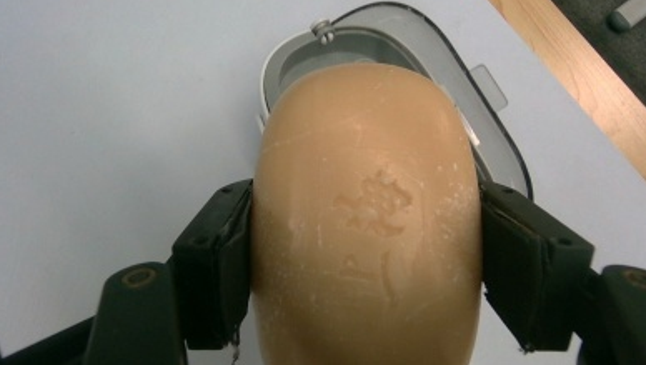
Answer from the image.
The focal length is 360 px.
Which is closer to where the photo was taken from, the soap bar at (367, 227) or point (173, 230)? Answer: The soap bar at (367, 227) is the nearer one.
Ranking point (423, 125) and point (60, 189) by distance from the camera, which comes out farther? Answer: Point (60, 189) is more distant.
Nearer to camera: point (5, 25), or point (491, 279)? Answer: Point (491, 279), it seems.
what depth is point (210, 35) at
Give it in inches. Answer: About 8.0in from the camera.
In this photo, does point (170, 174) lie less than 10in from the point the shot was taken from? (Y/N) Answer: Y
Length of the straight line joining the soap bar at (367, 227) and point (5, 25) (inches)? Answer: Around 9.1in.
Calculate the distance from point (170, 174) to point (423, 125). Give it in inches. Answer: Close to 5.7in.
